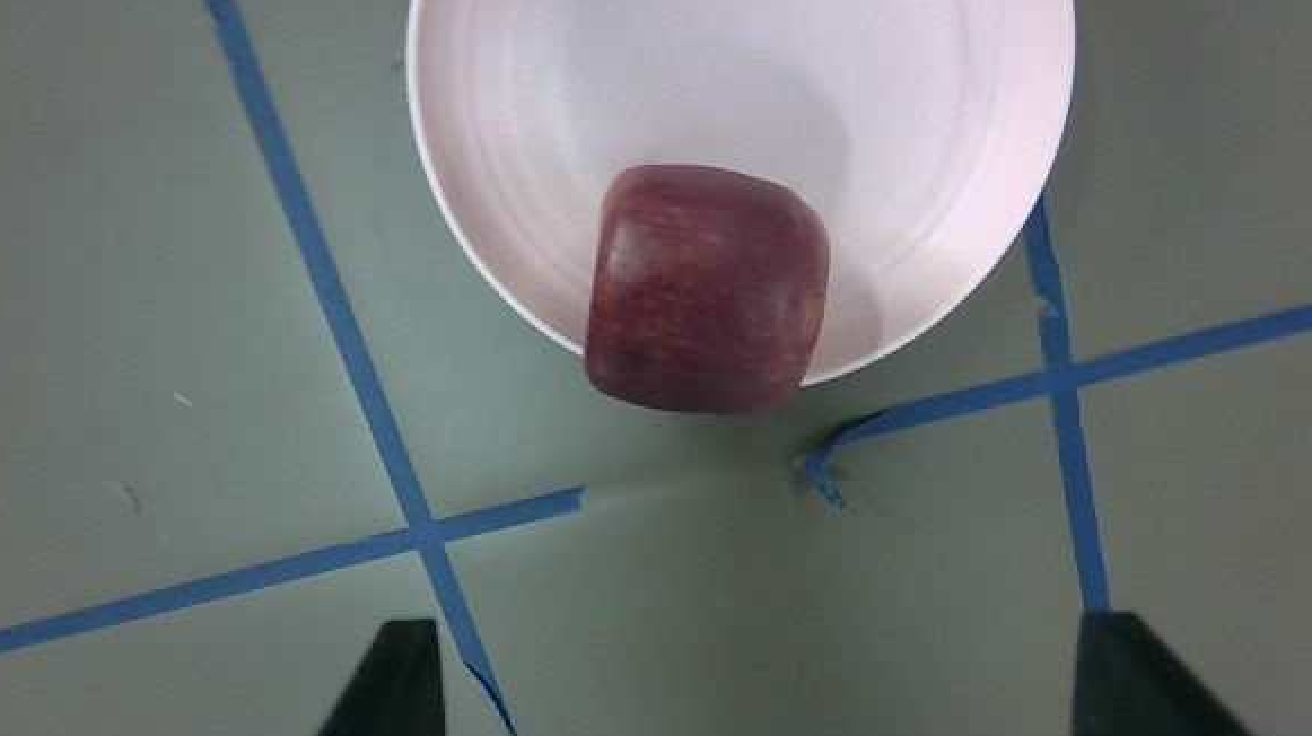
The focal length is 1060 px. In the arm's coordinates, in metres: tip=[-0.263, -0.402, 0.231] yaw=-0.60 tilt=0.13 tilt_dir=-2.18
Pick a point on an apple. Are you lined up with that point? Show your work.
Apple: at (710, 287)
Going straight down, the gripper lands at: (732, 353)
Error right in the picture: about -0.006 m
Error up in the picture: about 0.019 m
Picture right, in the arm's axes = (cos(yaw), sin(yaw)) = (cos(-0.60), sin(-0.60)) = (0.825, -0.565)
Picture up, in the arm's axes = (-sin(yaw), cos(yaw)) = (0.565, 0.825)
Move = error right * picture right + error up * picture up = -0.006 * (0.825, -0.565) + 0.019 * (0.565, 0.825) = (0.006, 0.019) m
Target = tip + move = (-0.263, -0.402) + (0.006, 0.019) = (-0.257, -0.383) m
Distance to move = sqrt(0.006^2 + 0.019^2) = 0.01992 m
Lined up (within 0.02 m)? 0.01992 < 0.02, so yes
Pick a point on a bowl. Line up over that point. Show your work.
Bowl: at (838, 28)
Going straight down, the gripper lands at: (732, 353)
Error right in the picture: about 0.036 m
Error up in the picture: about 0.086 m
Picture right, in the arm's axes = (cos(yaw), sin(yaw)) = (cos(-0.60), sin(-0.60)) = (0.825, -0.565)
Picture up, in the arm's axes = (-sin(yaw), cos(yaw)) = (0.565, 0.825)
Move = error right * picture right + error up * picture up = 0.036 * (0.825, -0.565) + 0.086 * (0.565, 0.825) = (0.078, 0.051) m
Target = tip + move = (-0.263, -0.402) + (0.078, 0.051) = (-0.185, -0.351) m
Distance to move = sqrt(0.078^2 + 0.051^2) = 0.093 m
Lined up before the move (within 0.02 m)? 0.093 >= 0.02, so no
